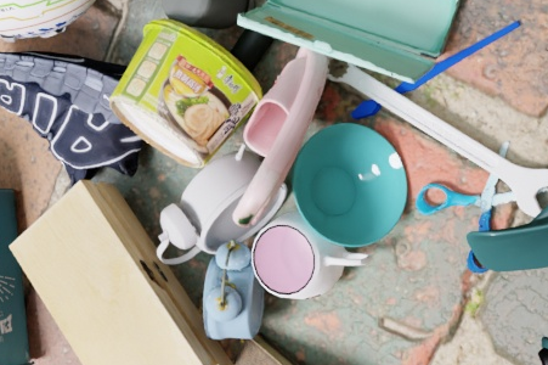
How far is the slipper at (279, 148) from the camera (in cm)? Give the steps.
Edge pixels: (315, 51), (232, 219)
Actual size across the line of sight: about 18.0 cm
Size in the image = sqrt((315 - 232)^2 + (219 - 51)^2) = 187 px
Focal length: about 1110 px
Depth = focal length * actual size / size in the image = 1110 * 18.0 / 187 = 106.8 cm
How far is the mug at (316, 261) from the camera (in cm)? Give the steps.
Edge pixels: (256, 236), (335, 283)
Actual size across the line of sight: about 9.3 cm
Size in the image = sqrt((335 - 256)^2 + (283 - 236)^2) = 92 px
Depth = focal length * actual size / size in the image = 1110 * 9.3 / 92 = 112.2 cm
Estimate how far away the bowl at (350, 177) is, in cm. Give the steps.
Edge pixels: (350, 122), (350, 247)
Actual size across the line of sight: about 12.4 cm
Size in the image = 247 - 122 = 125 px
Depth = focal length * actual size / size in the image = 1110 * 12.4 / 125 = 110.1 cm
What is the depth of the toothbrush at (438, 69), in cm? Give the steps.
Edge pixels: (351, 116), (519, 27)
Actual size across the line of sight: about 18.4 cm
Size in the image = sqrt((519 - 351)^2 + (116 - 27)^2) = 190 px
Depth = focal length * actual size / size in the image = 1110 * 18.4 / 190 = 107.5 cm
